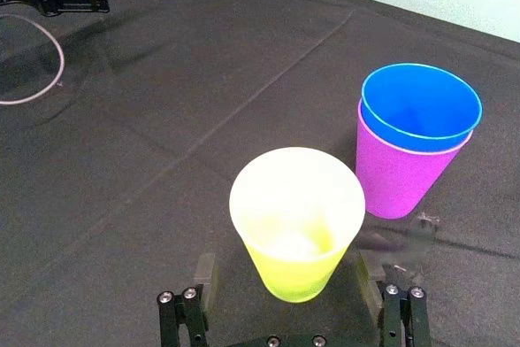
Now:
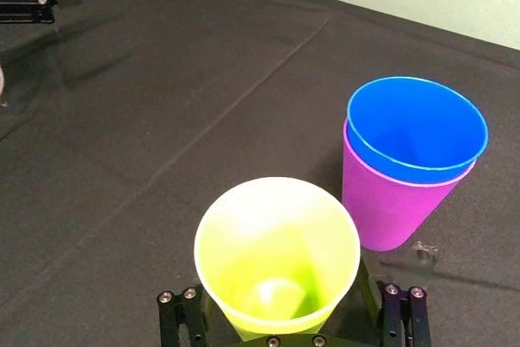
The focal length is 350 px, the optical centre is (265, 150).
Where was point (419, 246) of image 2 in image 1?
[423, 216]
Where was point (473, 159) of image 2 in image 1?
[470, 130]
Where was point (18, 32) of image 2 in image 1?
[68, 21]
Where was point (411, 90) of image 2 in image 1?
[420, 75]
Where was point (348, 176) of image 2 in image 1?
[362, 147]
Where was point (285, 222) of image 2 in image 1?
[306, 180]
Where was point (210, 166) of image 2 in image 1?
[239, 142]
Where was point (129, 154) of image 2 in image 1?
[168, 129]
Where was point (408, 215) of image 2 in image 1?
[412, 182]
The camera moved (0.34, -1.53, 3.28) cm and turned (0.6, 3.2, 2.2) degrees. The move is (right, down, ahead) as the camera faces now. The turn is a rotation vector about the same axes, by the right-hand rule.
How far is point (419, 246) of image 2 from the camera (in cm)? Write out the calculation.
Match in image 1: (423, 216)
Lens distortion: small
With the camera's turn undone = (423, 216) rotated by (-0.6, -3.2, -2.2) degrees = (403, 213)
Parallax in y = 213 − 246 = -33 px
Pixels from centre = 213 − 150 = 63 px
Depth = (focal length × move down − pixels from centre × move ahead) / parallax = (350 × (-1.53) − 63 × 3.28) / (-33) = (-535.5 − 206.64) / (-33) = -742.14 / (-33) = 22.5 cm
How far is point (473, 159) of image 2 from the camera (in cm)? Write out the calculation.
Match in image 1: (470, 130)
Lens distortion: small
With the camera's turn undone = (470, 130) rotated by (-0.6, -3.2, -2.2) degrees = (444, 127)
Parallax in y = 127 − 159 = -32 px
Pixels from centre = 127 − 150 = -23 px
Depth = (focal length × move down − pixels from centre × move ahead) / parallax = (350 × (-1.53) − (-23) × 3.28) / (-32) = (-535.5 − (-75.44)) / (-32) = -460.06 / (-32) = 14.4 cm
